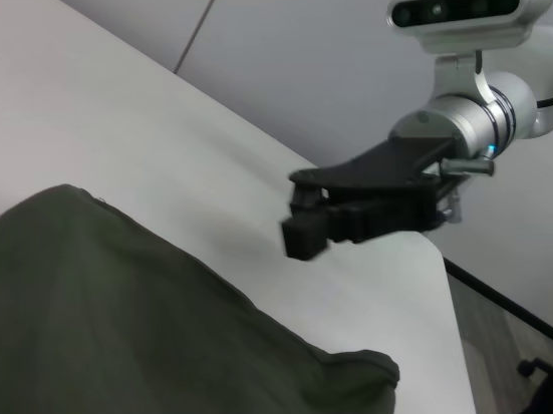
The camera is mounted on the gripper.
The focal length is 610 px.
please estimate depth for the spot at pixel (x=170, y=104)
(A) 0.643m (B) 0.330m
A

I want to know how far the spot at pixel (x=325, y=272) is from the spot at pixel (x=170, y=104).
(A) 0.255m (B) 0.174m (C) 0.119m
A

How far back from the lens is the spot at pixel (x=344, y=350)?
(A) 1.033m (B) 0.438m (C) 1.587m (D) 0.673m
B

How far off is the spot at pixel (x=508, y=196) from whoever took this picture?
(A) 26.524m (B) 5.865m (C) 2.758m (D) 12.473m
C

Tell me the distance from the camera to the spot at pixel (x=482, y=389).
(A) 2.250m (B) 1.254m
A

